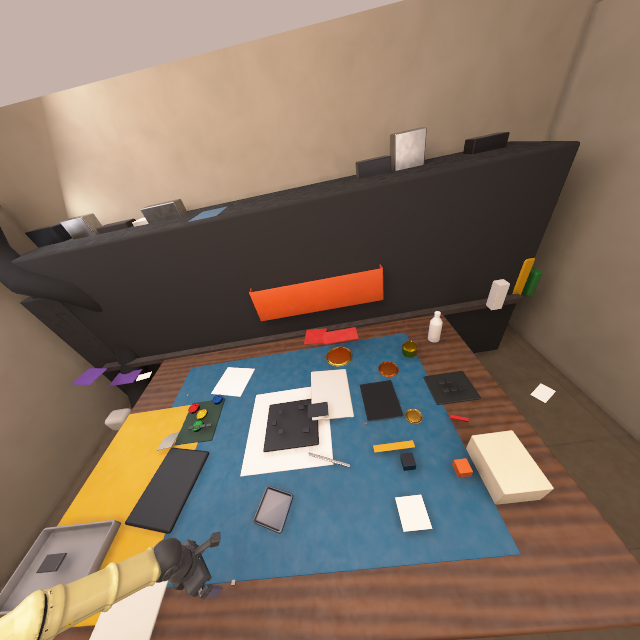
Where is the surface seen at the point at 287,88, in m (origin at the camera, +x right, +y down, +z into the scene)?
(-0.209, -1.492, 1.503)

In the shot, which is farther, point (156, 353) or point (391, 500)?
point (156, 353)

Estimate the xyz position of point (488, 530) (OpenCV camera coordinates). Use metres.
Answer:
(0.581, 0.726, 0.804)

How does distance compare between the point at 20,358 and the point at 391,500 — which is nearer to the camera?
the point at 391,500

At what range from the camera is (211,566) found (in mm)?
859

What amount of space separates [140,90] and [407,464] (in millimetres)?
2590

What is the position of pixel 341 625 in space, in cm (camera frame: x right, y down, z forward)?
(6.5, 92.6, 70.7)

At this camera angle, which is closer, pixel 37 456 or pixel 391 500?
pixel 391 500

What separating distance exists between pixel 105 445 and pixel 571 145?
410.2 cm

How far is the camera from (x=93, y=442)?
217.5 centimetres

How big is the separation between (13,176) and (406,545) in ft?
10.739

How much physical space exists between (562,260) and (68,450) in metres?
4.288

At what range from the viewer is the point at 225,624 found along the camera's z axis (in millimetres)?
749

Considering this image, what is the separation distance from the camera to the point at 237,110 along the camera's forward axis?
1.554 meters

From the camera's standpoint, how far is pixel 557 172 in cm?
134.4

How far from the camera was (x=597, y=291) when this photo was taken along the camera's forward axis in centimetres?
158.5

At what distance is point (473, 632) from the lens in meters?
0.658

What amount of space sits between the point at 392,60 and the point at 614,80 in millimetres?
1249

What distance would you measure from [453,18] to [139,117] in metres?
2.031

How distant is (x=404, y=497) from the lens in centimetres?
89.9

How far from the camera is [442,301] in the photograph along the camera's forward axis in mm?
1857

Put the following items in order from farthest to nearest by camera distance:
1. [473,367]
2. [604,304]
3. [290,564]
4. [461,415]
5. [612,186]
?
1. [604,304]
2. [612,186]
3. [473,367]
4. [461,415]
5. [290,564]

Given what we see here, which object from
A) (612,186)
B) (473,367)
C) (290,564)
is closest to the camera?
(290,564)
